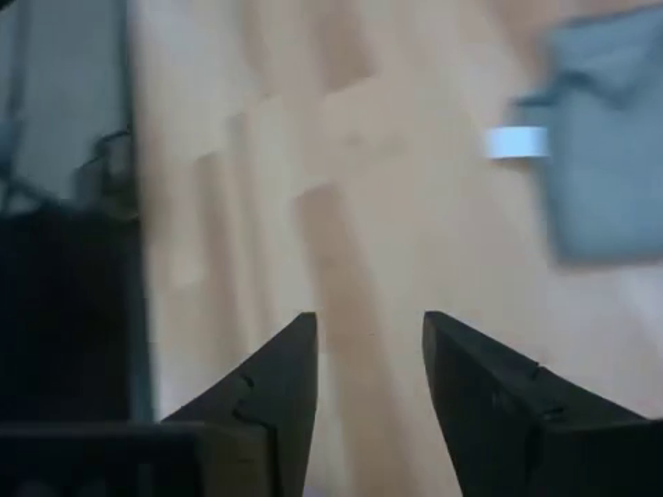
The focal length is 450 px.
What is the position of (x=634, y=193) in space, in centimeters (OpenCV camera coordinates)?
(16.1, -2.9, 23.8)

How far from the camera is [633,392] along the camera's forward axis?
0.228 m

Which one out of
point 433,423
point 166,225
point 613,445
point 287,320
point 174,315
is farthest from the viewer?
point 166,225

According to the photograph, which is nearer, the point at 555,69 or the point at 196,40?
the point at 555,69

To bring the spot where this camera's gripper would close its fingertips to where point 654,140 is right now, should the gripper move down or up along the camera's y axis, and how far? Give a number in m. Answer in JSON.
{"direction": "up", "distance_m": 0.078}

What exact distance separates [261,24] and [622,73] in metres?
0.302

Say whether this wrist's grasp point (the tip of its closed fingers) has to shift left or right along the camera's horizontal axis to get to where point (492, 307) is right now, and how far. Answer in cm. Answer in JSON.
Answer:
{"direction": "right", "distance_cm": 8.6}

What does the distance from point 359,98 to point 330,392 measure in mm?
218

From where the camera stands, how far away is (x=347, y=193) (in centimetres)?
32.8

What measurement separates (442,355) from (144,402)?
12.35 inches

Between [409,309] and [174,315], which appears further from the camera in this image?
[174,315]

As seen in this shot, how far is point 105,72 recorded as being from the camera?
1.610ft

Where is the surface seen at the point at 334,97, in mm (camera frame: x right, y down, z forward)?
(3, -120, 358)

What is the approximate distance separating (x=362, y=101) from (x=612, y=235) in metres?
0.198

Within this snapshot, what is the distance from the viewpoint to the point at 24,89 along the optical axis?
547 mm

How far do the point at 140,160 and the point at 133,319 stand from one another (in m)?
0.156

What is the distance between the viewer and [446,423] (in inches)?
3.56

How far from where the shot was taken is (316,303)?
12.26 inches

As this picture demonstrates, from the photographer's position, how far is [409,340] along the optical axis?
0.279 meters

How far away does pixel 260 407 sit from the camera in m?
0.062

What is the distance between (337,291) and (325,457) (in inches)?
4.15

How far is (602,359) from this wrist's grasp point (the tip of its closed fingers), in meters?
0.189

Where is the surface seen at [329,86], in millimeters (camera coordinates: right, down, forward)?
(-2, -131, 364)

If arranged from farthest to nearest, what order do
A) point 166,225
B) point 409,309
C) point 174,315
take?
point 166,225 → point 174,315 → point 409,309

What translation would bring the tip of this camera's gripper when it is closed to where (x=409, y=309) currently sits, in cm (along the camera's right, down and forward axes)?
(4.0, 2.0, 17.6)

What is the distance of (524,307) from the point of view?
26.0 centimetres
